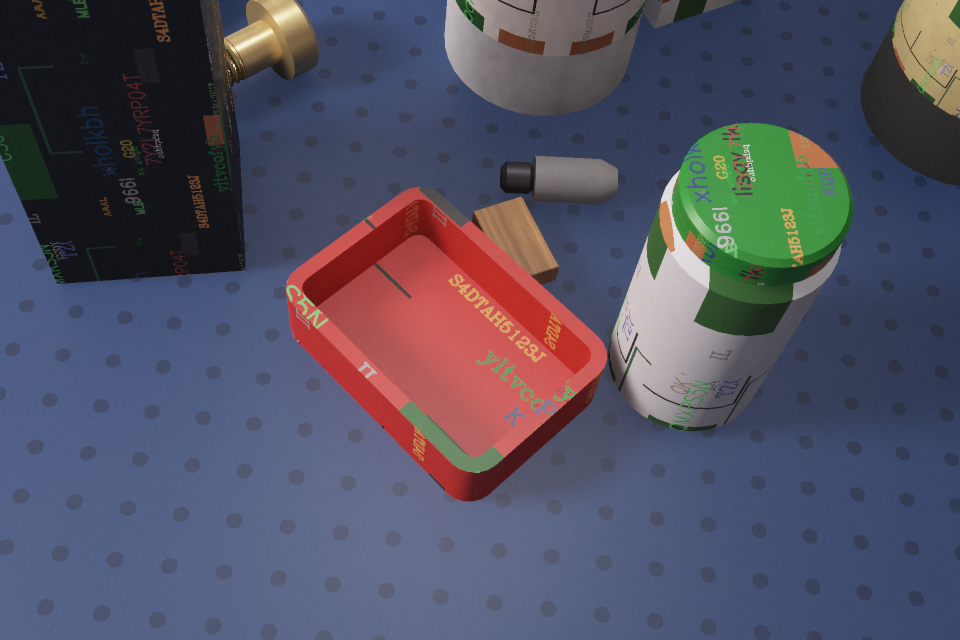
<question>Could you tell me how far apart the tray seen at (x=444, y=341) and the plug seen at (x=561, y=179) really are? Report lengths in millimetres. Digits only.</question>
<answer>87</answer>
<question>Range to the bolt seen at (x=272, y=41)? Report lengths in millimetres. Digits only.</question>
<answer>521</answer>
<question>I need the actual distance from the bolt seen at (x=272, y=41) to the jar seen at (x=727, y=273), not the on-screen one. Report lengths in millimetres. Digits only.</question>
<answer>245</answer>
